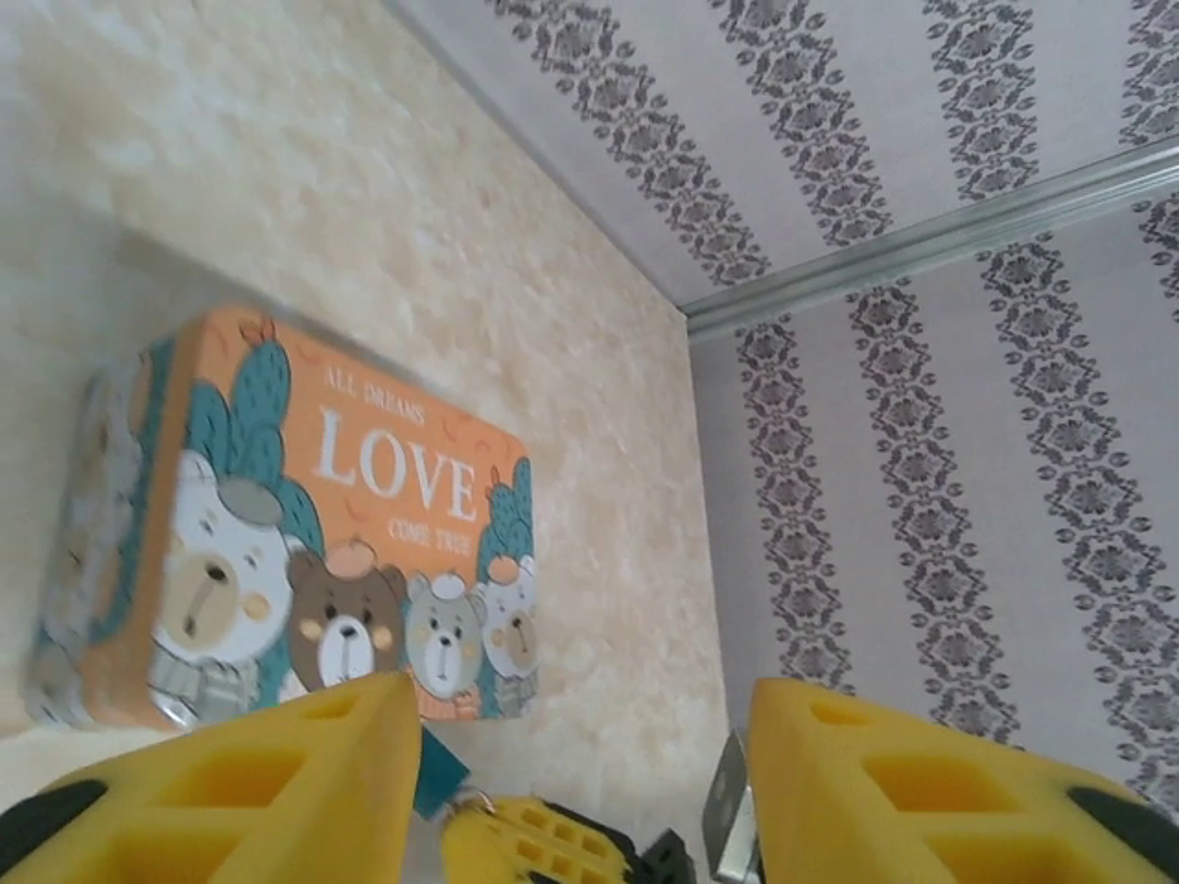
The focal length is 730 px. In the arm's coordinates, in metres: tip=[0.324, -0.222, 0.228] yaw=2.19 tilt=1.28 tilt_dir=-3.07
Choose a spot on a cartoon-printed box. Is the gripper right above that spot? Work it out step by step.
Cartoon-printed box: at (288, 523)
Where the gripper would land: left of the picture
Gap right in the picture: about 0.051 m
Gap up in the picture: about 0.074 m
Picture right, in the arm's axes = (cos(yaw), sin(yaw)) = (cos(2.19), sin(2.19)) = (-0.580, 0.814)
Picture up, in the arm's axes = (-sin(yaw), cos(yaw)) = (-0.814, -0.580)
Move = gap right * picture right + gap up * picture up = 0.051 * (-0.580, 0.814) + 0.074 * (-0.814, -0.580) = (-0.090, -0.001) m
Goal = tip + move = (0.324, -0.222) + (-0.090, -0.001) = (0.234, -0.223) m
Distance to move = sqrt((-0.090)^2 + (-0.001)^2) = 0.090 m
Lined up (within 0.02 m)? 0.090 >= 0.02, so no
